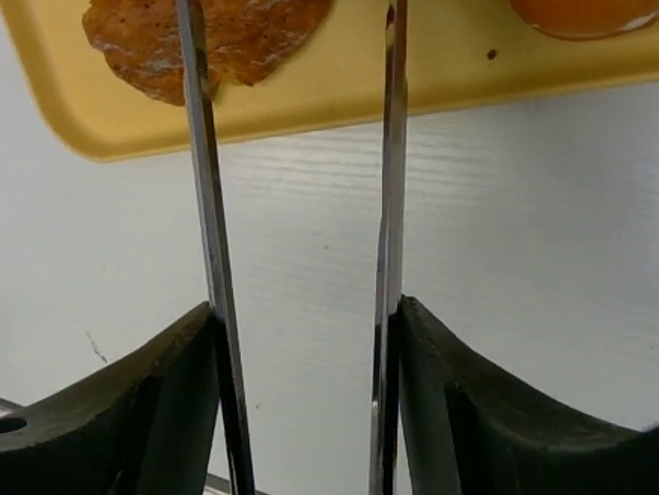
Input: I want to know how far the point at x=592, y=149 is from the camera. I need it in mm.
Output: 199 mm.
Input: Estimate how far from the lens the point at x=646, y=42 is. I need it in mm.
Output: 177 mm.
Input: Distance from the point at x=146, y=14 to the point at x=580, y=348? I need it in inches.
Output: 8.1 in.
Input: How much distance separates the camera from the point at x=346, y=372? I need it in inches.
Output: 11.3 in.
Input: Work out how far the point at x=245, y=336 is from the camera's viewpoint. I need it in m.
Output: 0.306 m.
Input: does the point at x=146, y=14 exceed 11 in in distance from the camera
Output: No.
